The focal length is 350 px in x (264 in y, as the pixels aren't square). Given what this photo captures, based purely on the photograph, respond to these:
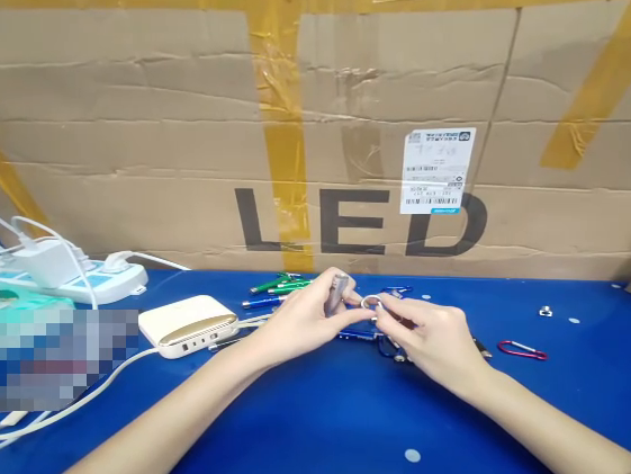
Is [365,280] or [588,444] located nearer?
[588,444]

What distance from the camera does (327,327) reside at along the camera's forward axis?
0.902 ft

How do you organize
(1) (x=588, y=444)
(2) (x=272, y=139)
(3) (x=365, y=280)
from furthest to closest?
1. (3) (x=365, y=280)
2. (2) (x=272, y=139)
3. (1) (x=588, y=444)

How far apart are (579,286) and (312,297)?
423 millimetres

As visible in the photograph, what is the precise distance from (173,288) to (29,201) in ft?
0.782

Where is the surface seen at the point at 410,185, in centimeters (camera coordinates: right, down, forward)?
(12.0, -8.2, 45.0)

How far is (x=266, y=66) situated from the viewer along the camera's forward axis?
40.3cm

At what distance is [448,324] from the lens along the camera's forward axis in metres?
0.259

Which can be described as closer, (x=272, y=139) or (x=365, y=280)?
(x=272, y=139)

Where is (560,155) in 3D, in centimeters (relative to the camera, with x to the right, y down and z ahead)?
(27.7, -11.9, 40.4)

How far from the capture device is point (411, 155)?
1.409 ft

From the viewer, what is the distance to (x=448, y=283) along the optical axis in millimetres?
491

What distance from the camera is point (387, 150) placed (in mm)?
430

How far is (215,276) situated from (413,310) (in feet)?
1.299

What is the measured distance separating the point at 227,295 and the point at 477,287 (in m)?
0.402

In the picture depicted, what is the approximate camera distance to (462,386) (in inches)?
9.37

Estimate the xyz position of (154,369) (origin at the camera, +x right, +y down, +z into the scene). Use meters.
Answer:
(-0.155, 0.170, 0.333)

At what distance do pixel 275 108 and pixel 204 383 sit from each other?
369 millimetres

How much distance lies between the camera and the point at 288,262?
534 mm

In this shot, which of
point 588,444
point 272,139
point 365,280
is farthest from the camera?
point 365,280

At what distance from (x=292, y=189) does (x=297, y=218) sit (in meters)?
0.051

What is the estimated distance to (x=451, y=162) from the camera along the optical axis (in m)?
0.427
